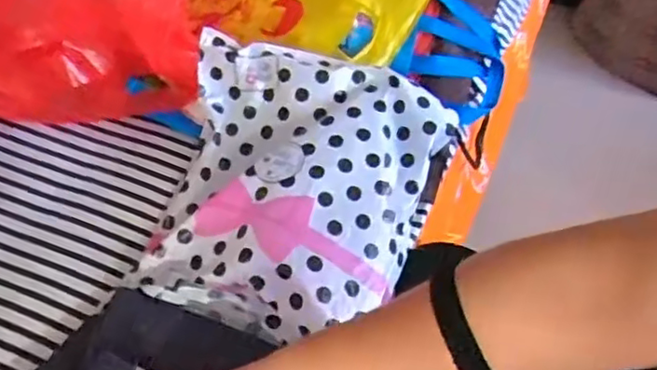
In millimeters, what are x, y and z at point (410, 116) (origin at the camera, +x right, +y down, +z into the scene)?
(95, -80, 738)

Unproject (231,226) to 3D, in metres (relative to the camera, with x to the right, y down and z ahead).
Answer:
(-0.103, 0.044, 0.682)

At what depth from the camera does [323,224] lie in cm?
66.2

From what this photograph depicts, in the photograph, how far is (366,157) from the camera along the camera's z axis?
704mm

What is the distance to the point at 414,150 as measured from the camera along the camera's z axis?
0.738m

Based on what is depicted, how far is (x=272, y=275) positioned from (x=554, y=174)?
4.275 feet

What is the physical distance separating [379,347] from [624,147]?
4.753ft

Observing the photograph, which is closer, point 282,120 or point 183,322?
point 183,322

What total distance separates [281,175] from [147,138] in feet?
0.809

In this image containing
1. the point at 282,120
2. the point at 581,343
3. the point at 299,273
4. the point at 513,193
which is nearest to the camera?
the point at 581,343

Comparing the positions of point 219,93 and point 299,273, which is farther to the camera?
point 219,93

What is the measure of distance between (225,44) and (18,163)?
0.304m

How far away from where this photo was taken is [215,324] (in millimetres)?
653

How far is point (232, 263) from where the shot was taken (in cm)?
65.8

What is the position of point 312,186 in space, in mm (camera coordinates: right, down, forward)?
(-17, 2, 675)

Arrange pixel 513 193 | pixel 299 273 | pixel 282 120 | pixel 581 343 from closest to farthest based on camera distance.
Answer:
pixel 581 343 → pixel 299 273 → pixel 282 120 → pixel 513 193

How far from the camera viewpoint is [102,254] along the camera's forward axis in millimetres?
735

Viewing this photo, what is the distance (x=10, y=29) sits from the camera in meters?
0.826

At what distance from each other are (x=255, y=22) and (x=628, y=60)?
1.076 metres

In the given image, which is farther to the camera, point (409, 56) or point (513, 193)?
point (513, 193)

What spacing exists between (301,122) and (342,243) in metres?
0.177

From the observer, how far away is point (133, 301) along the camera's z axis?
0.663 metres

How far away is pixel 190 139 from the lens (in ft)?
2.725
